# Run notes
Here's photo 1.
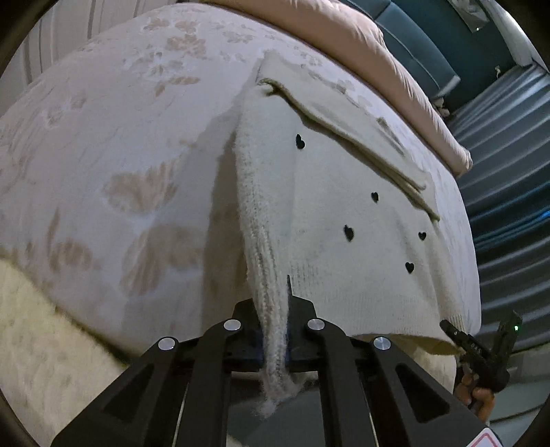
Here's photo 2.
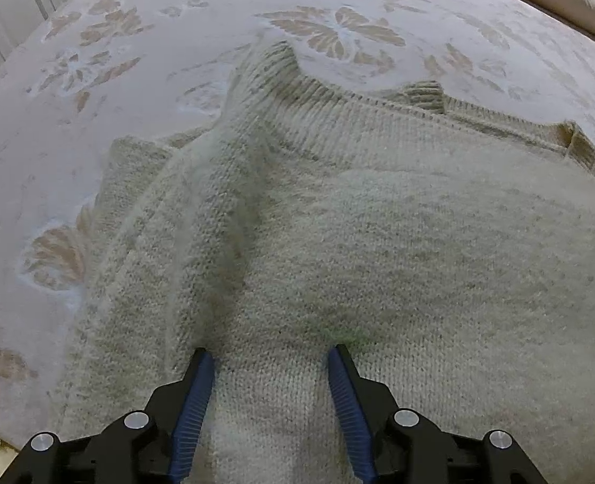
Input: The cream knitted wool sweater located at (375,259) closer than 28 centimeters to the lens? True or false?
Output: True
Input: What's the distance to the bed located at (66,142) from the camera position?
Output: Roughly 19 centimeters
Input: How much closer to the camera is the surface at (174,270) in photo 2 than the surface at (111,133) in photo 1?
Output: 4 centimeters
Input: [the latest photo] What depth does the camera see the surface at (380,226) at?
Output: Roughly 13 centimeters
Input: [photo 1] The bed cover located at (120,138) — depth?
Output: Roughly 16 centimeters
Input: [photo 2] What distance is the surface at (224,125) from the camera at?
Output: Roughly 14 centimeters
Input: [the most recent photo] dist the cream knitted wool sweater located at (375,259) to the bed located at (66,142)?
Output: Roughly 22 centimeters
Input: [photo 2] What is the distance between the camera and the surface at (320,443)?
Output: Roughly 10 centimeters
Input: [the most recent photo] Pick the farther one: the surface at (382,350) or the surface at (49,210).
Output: The surface at (49,210)
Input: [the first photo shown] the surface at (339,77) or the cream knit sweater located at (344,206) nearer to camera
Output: The cream knit sweater located at (344,206)
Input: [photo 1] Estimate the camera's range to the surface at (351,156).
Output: Roughly 30 centimeters
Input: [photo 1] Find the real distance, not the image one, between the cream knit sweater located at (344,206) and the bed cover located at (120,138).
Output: Roughly 26 centimeters
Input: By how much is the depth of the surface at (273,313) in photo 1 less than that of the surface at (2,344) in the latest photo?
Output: 3 centimeters
